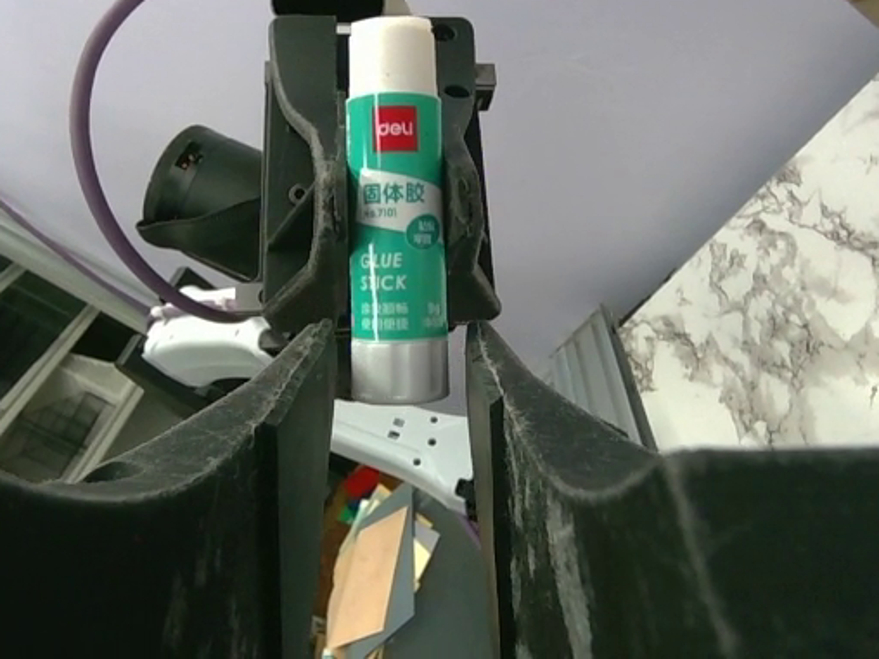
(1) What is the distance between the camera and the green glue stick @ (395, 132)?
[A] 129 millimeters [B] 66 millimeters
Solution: A
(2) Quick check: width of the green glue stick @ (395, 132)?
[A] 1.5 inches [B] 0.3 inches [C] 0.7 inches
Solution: C
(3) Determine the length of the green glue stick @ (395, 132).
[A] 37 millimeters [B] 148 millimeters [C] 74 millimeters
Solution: C
